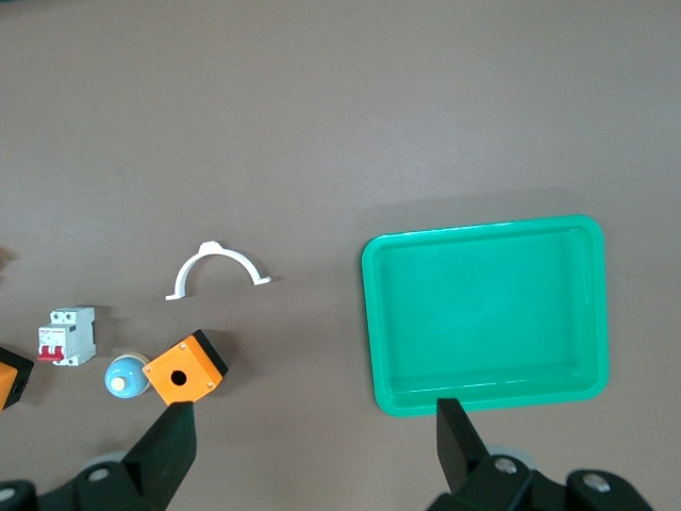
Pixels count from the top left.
In the real world, how wide is the green tray? I need it in cm. Format: JSON Answer: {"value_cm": 33.6}
